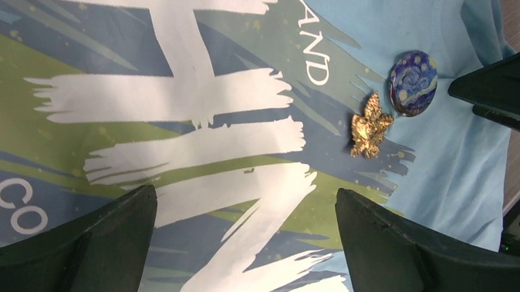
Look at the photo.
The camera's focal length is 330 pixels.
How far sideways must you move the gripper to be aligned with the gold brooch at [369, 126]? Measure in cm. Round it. Right 8 cm
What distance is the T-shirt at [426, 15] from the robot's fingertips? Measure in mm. 180 mm
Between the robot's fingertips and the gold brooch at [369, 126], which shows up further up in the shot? The gold brooch at [369, 126]
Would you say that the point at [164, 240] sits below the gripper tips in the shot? Yes
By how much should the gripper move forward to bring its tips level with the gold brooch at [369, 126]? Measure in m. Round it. 0.07 m
